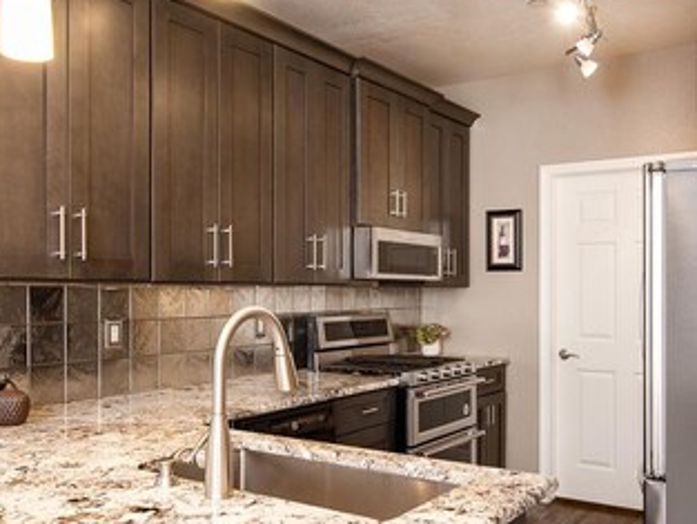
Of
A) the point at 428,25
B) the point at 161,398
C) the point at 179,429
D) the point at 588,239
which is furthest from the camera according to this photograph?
the point at 588,239

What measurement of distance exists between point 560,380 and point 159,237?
287cm

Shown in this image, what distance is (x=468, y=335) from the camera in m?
4.97

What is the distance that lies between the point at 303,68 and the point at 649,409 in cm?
215

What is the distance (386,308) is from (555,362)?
3.65 ft

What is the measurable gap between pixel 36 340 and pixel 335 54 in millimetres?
1979

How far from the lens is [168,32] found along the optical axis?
2.84 m

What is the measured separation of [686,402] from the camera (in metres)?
2.52

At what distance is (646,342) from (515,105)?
252 centimetres

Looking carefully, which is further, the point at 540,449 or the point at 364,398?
the point at 540,449

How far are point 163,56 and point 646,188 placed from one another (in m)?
1.81

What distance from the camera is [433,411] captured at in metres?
3.83

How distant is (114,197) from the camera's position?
2580 mm

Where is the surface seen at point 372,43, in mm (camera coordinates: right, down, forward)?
(134, -1186, 4155)

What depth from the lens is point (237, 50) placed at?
318 cm

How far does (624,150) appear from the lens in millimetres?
4387

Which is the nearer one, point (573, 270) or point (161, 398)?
point (161, 398)

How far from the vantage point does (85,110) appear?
97.5 inches

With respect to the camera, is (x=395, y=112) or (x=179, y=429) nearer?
(x=179, y=429)

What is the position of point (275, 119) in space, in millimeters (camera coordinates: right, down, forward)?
(-331, -637, 3400)

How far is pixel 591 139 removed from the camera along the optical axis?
14.8 feet

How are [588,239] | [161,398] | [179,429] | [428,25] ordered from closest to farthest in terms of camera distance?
[179,429] → [161,398] → [428,25] → [588,239]

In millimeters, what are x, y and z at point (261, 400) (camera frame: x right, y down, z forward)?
(-351, 561, 2998)
